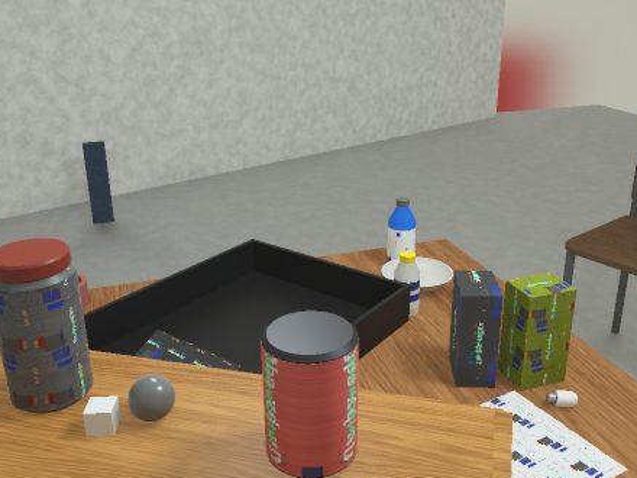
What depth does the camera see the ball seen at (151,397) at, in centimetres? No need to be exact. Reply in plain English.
Judging by eye, the ball seen at (151,397) is 57 centimetres from the camera.
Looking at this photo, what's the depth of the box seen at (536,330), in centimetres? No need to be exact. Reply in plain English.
The distance between the lens and the box seen at (536,330) is 103 centimetres.
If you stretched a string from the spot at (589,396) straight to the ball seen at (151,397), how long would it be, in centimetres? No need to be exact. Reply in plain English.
distance from the spot at (589,396) to the ball seen at (151,397) is roughly 75 centimetres
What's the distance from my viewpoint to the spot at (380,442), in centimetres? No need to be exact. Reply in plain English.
The spot at (380,442) appears at a camera distance of 56 centimetres.
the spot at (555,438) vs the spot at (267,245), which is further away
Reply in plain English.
Seen from the camera, of the spot at (555,438) and the spot at (267,245) the further one is the spot at (267,245).
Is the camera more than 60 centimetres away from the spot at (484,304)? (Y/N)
Y
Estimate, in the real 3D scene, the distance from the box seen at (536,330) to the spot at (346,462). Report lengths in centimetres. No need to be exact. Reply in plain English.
The vector from the box seen at (536,330) to the spot at (346,462) has a length of 59 centimetres.
